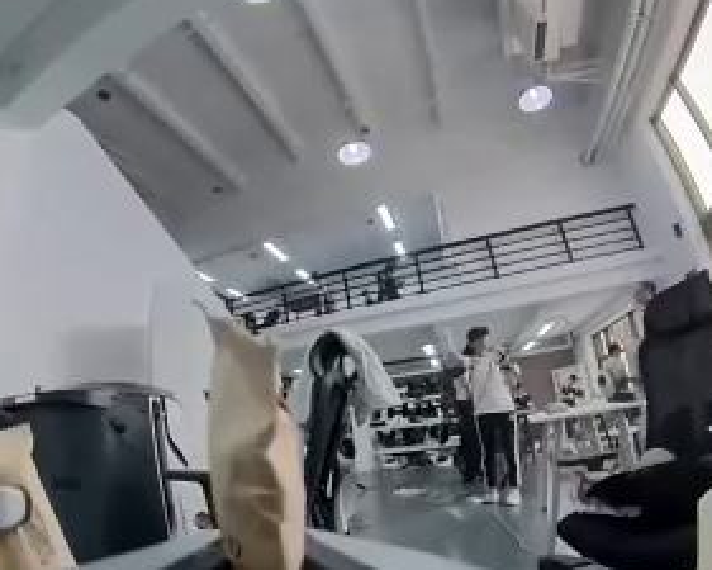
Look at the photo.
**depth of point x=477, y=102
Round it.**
622 cm

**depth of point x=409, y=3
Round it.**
472 cm

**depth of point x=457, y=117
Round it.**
651 cm

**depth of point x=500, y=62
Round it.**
547 cm

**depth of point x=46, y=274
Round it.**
205 cm

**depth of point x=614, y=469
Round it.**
119 cm

